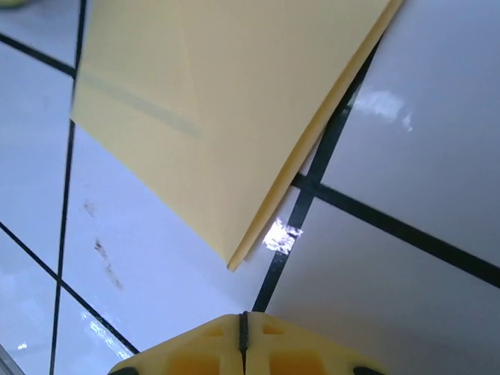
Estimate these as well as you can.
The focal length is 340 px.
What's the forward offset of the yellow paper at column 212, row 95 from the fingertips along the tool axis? About 0.032 m along the axis.
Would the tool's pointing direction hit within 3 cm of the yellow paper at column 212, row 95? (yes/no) No.
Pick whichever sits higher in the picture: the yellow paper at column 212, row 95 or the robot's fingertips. In the picture, the yellow paper at column 212, row 95 appears higher than the robot's fingertips.
